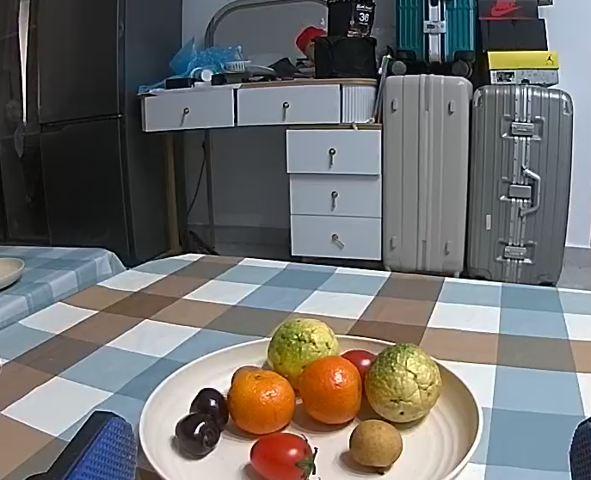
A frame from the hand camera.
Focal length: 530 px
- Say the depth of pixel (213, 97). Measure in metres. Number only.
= 2.20
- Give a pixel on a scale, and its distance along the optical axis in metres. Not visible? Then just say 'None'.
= None
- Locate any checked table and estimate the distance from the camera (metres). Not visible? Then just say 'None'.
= (501, 367), 0.39 metres
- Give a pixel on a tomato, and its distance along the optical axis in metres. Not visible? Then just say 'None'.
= (281, 457), 0.25 metres
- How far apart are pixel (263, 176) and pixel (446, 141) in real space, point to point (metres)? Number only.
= 0.98
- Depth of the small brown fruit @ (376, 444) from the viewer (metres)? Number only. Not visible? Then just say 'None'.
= 0.27
